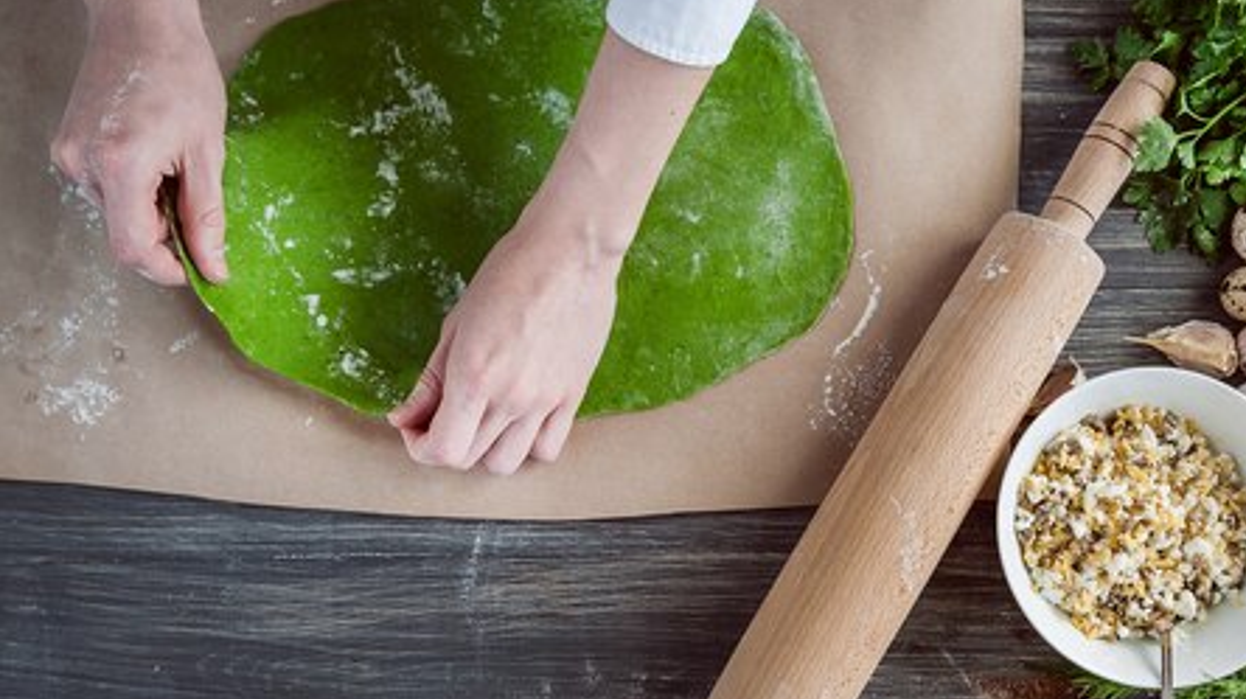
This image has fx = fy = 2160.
Estimate the distance between the camera and the wooden rolling pin @ (899, 501). Use m.
0.932 meters
What is the depth value of the green dough @ (470, 152), in m?
0.993 meters
